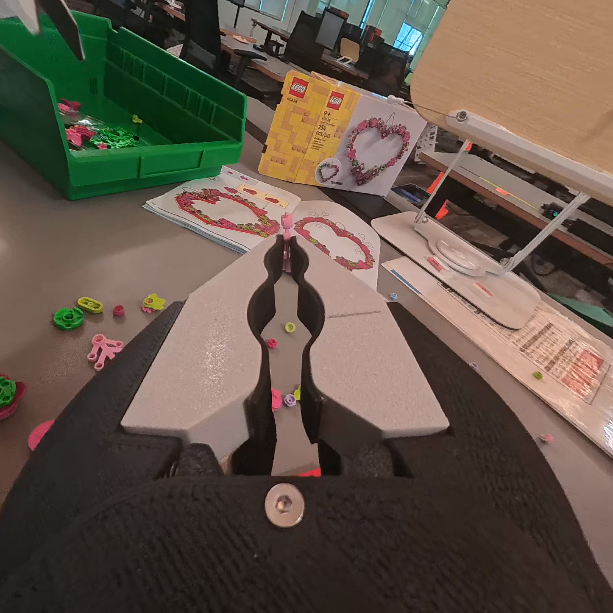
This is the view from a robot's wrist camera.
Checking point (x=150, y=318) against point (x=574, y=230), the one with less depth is point (x=150, y=318).
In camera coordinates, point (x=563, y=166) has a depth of 14.2in.
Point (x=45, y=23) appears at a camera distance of 14.7in.
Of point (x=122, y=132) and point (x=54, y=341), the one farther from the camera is point (x=122, y=132).
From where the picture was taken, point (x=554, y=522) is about 2.3in away.
